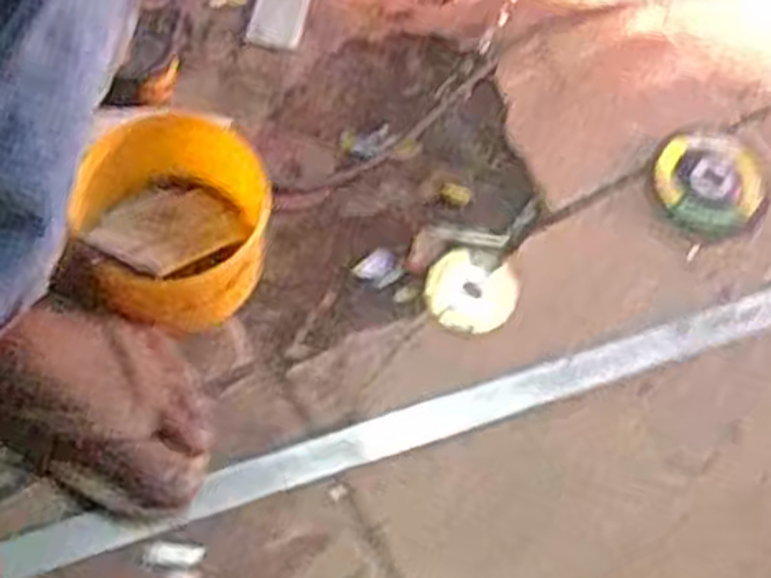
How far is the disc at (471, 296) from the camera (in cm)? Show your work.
Opposite edges: (422, 291), (520, 291)
Real span ≈ 6.5 cm
Apparent span = 520 - 422 = 98 px
Focal length ≈ 1090 px
Distance = focal length · real span / apparent span = 1090 · 6.5 / 98 = 72.3 cm
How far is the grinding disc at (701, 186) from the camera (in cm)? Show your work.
Opposite edges: (649, 186), (769, 186)
Real span ≈ 8.4 cm
Apparent span = 769 - 649 = 120 px
Distance = focal length · real span / apparent span = 1090 · 8.4 / 120 = 76.3 cm
